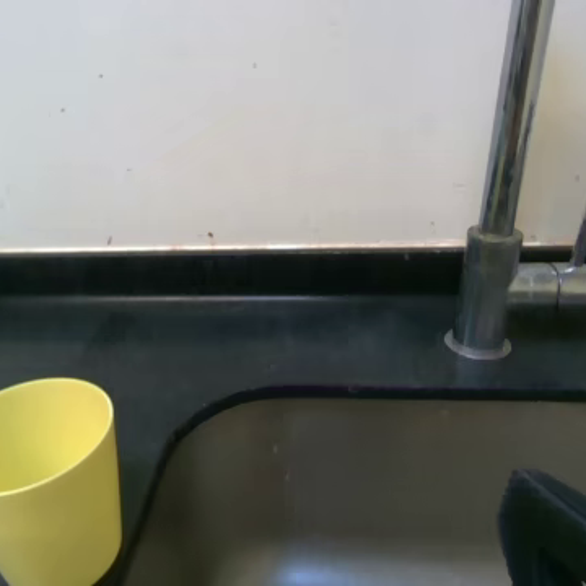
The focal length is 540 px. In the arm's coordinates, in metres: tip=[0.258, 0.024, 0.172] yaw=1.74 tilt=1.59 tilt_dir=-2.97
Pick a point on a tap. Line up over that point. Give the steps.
Tap: at (505, 194)
Spot straight below the gripper: below the image
Offset right in the image ~ 0.169 m
Offset up in the image ~ 0.283 m
Image right, in the arm's axes = (cos(yaw), sin(yaw)) = (cos(1.74), sin(1.74)) = (-0.168, 0.986)
Image up, in the arm's axes = (-sin(yaw), cos(yaw)) = (-0.986, -0.168)
Move = offset right * image right + offset up * image up = 0.169 * (-0.168, 0.986) + 0.283 * (-0.986, -0.168) = (-0.307, 0.119) m
Target = tip + move = (0.258, 0.024) + (-0.307, 0.119) = (-0.049, 0.143) m
Length of the move = sqrt((-0.307)**2 + 0.119**2) = 0.329 m
Lined up to begin with (within 0.02 m)? 0.329 >= 0.02, so no
